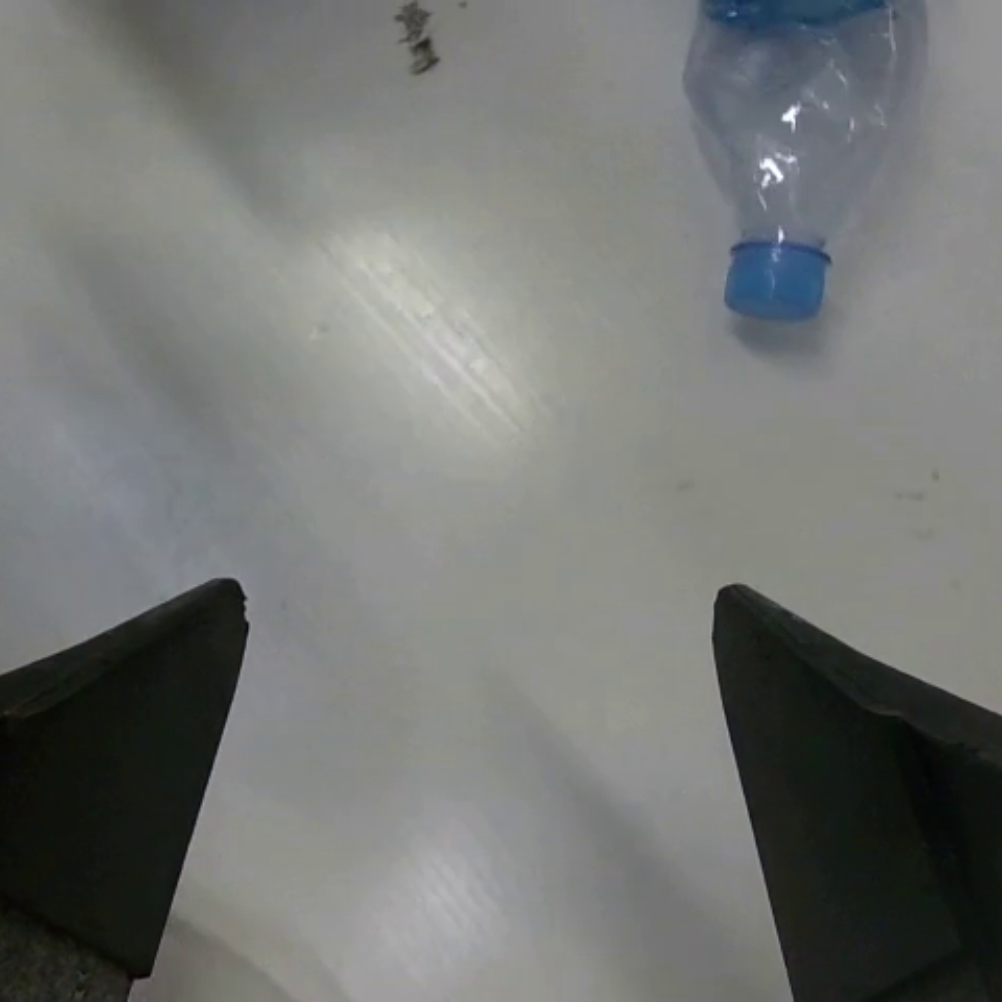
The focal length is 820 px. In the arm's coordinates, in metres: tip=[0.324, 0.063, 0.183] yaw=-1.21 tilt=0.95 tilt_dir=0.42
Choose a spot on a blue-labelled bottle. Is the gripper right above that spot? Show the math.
Blue-labelled bottle: at (802, 88)
Going straight down, the gripper lands at: (530, 578)
Gap right in the image ≈ 0.102 m
Gap up in the image ≈ 0.184 m
Image right, in the arm's axes = (cos(yaw), sin(yaw)) = (cos(-1.21), sin(-1.21)) = (0.353, -0.936)
Image up, in the arm's axes = (-sin(yaw), cos(yaw)) = (0.936, 0.353)
Move = gap right · image right + gap up · image up = 0.102 · (0.353, -0.936) + 0.184 · (0.936, 0.353) = (0.208, -0.031) m
Goal = tip + move = (0.324, 0.063) + (0.208, -0.031) = (0.532, 0.032) m
Length of the move = √(0.208² + (-0.031)²) = 0.210 m
Lined up (within 0.02 m)? 0.210 ≥ 0.02, so no
